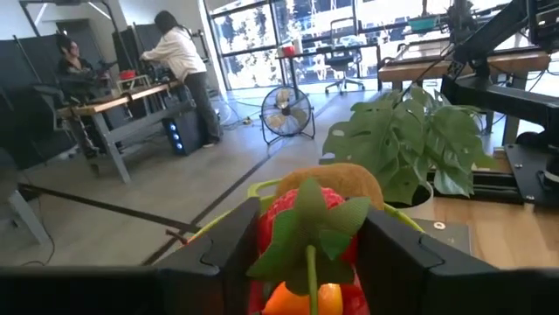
Of the surface at column 294, row 24 and the red toy strawberry @ column 307, row 222, the one farther from the camera is the surface at column 294, row 24.
The surface at column 128, row 175 has a depth from the camera of 10 ft.
The picture puts the surface at column 98, row 52 at a depth of 13 ft.
Out of the surface at column 156, row 153 and the surface at column 301, row 109, closest to the camera is the surface at column 301, row 109.
